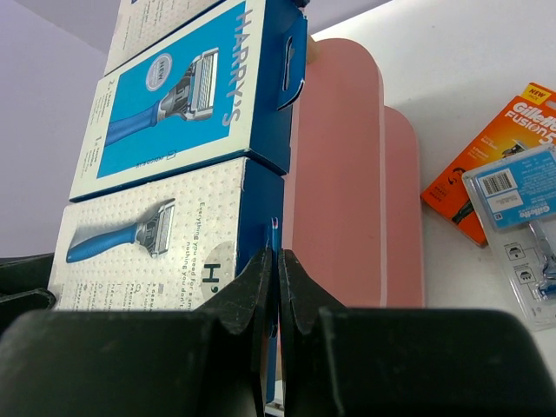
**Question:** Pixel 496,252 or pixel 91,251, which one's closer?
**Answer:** pixel 91,251

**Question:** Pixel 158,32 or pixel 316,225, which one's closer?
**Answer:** pixel 158,32

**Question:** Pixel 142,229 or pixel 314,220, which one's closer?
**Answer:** pixel 142,229

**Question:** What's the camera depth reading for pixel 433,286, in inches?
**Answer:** 17.9 inches

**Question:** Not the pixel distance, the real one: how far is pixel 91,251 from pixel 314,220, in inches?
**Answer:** 8.5 inches

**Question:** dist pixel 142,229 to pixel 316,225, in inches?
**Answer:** 8.1 inches

